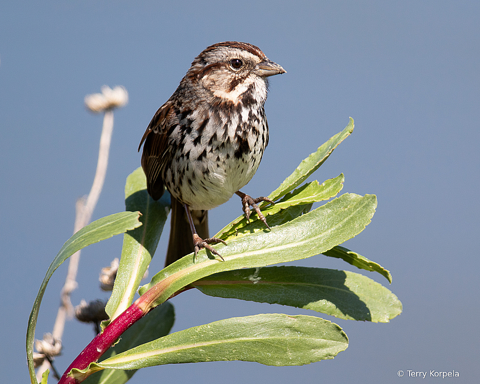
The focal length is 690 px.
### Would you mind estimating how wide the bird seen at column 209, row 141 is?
47 mm

